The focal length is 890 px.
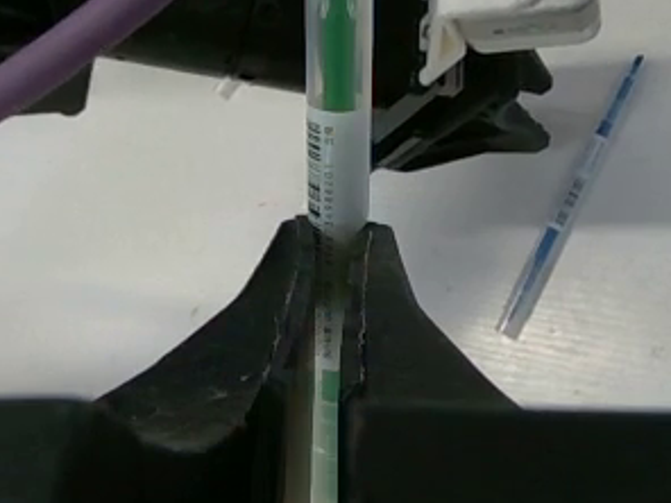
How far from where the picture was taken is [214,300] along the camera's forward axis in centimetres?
49.2

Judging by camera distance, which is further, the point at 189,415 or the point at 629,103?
the point at 629,103

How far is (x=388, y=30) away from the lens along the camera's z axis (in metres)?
0.304

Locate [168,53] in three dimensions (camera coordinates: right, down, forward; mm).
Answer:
(-56, -67, 296)

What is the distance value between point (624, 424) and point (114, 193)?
53.1 cm

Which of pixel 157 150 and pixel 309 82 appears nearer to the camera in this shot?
pixel 309 82

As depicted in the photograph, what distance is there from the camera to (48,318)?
0.545 metres

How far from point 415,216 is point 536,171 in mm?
64

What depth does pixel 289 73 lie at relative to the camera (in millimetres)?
310

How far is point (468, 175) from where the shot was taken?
0.437 meters

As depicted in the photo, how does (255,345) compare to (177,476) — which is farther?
(255,345)

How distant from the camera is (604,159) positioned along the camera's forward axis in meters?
0.407

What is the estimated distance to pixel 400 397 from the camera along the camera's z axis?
79 millimetres

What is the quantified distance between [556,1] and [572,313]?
195 mm

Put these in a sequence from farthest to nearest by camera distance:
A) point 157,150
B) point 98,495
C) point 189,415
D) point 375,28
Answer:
1. point 157,150
2. point 375,28
3. point 189,415
4. point 98,495

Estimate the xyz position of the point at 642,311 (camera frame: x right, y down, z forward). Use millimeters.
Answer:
(133, 26, 386)

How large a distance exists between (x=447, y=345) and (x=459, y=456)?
0.060 metres

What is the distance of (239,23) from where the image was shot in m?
0.290

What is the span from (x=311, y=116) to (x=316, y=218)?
1.7 centimetres

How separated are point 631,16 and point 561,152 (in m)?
0.076

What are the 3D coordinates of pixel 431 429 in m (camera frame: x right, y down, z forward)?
(0.004, 0.007, 0.035)

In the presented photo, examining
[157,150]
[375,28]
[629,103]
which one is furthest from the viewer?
[157,150]

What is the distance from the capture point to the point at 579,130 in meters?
0.415
